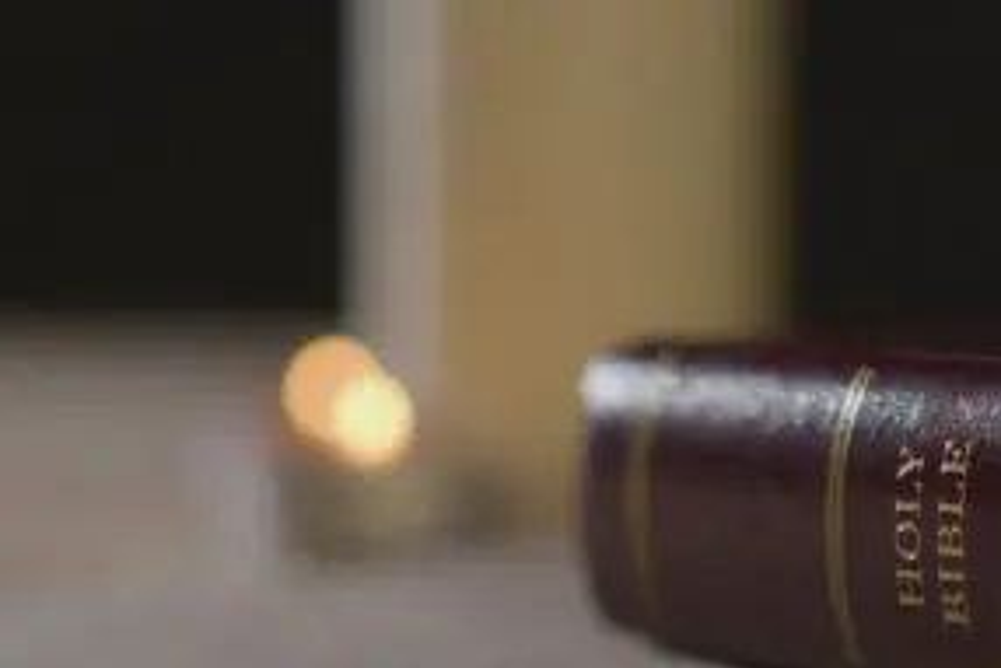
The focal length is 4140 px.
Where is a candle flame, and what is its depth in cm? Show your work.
Pixel: (348, 403)
Endpoints: (295, 354), (407, 452)
Apparent span = √((407 - 295)² + (452 - 354)²) = 149 px
True span ≈ 2.2 cm
Distance from the camera = focal length × true span / apparent span = 4140 × 2.2 / 149 = 61.1 cm
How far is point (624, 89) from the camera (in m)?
0.633
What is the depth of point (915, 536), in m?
0.404
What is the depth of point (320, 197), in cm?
70.6
